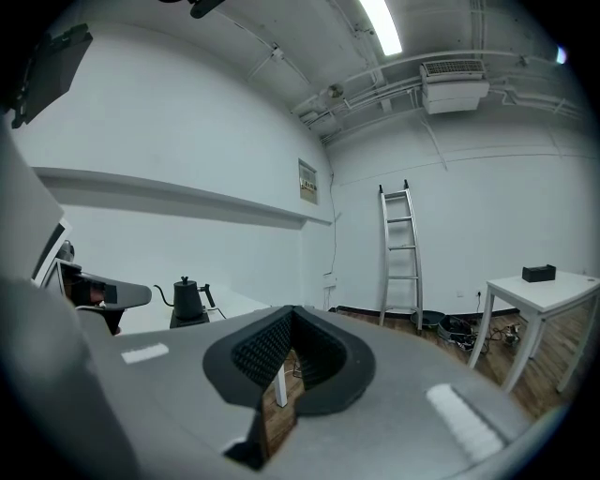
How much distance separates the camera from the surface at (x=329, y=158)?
8.0 feet
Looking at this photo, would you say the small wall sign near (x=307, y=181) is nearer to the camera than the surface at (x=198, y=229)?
nope
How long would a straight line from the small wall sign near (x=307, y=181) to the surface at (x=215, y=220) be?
4.3 feet
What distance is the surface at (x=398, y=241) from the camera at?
5.7 feet
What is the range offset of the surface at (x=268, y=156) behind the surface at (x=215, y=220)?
0.9 feet
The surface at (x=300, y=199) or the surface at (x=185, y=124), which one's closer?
the surface at (x=185, y=124)
